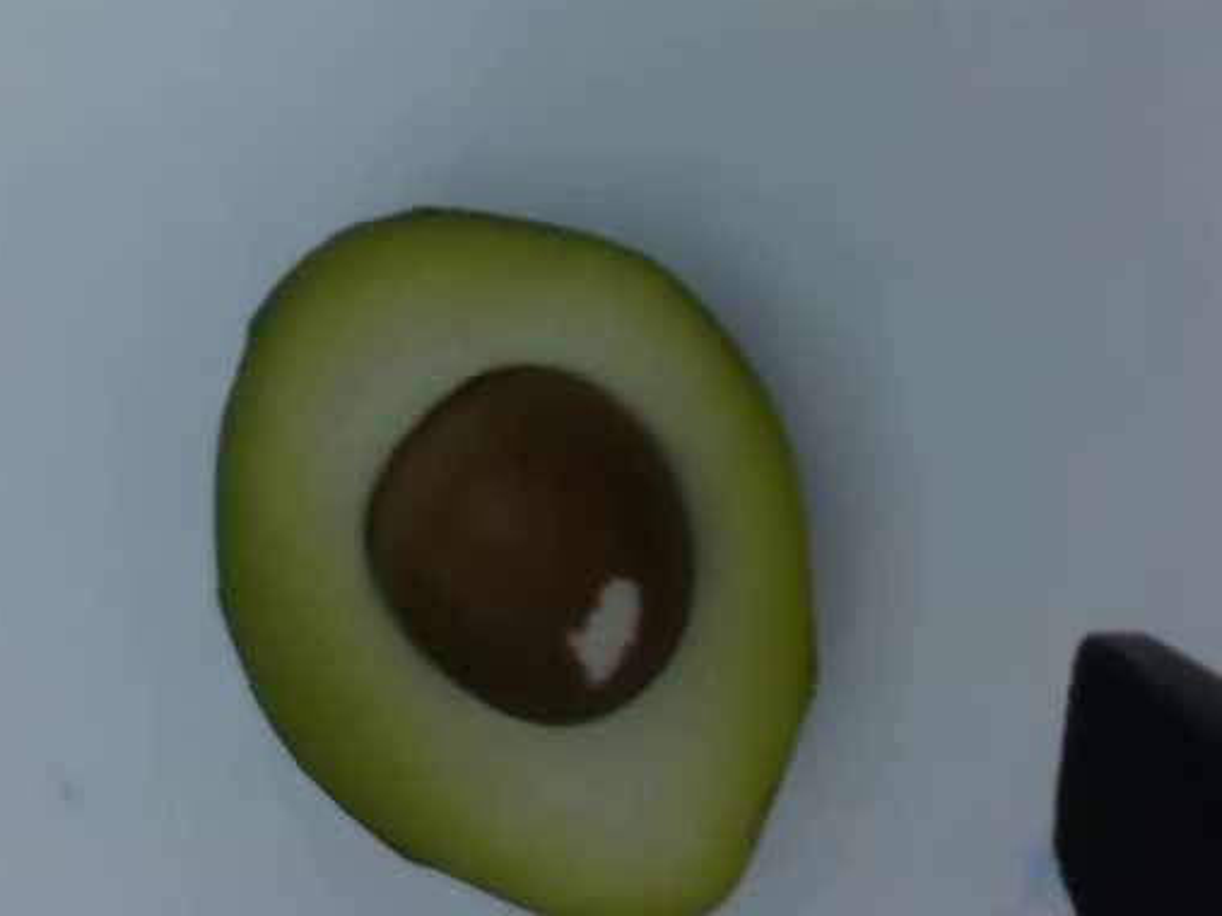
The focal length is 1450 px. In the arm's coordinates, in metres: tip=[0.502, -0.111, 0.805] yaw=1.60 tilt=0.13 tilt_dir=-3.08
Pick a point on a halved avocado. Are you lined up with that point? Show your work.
Halved avocado: at (512, 555)
Spot straight below the gripper: (495, 551)
Error right in the image ≈ 0.002 m
Error up in the image ≈ -0.001 m
Image right, in the arm's axes = (cos(yaw), sin(yaw)) = (cos(1.60), sin(1.60)) = (-0.029, 1.000)
Image up, in the arm's axes = (-sin(yaw), cos(yaw)) = (-1.000, -0.029)
Move = error right × image right + error up × image up = 0.002 × (-0.029, 1.000) + (-0.001) × (-1.000, -0.029) = (0.001, 0.002) m
Goal = tip + move = (0.502, -0.111) + (0.001, 0.002) = (0.503, -0.109) m
Distance to move = √(0.001² + 0.002²) = 0.002 m
Lined up (within 0.02 m)? 0.002 < 0.02, so yes
